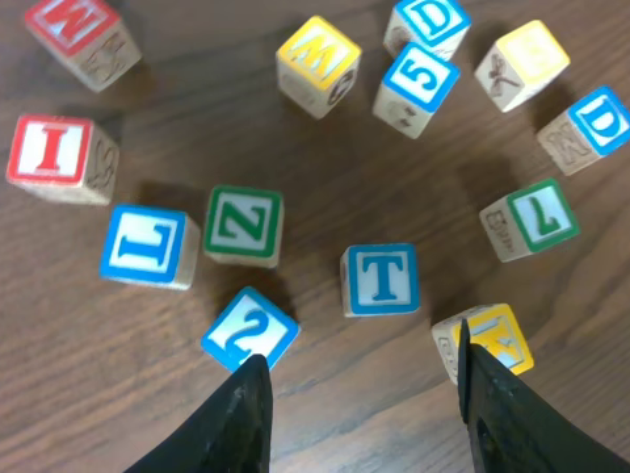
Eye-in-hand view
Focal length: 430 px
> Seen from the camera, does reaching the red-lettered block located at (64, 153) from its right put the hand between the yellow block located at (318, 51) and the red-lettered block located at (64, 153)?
yes
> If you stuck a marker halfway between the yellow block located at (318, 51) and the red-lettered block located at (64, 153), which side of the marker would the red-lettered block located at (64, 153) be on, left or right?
left
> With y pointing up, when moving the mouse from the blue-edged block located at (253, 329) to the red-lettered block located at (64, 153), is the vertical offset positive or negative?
positive
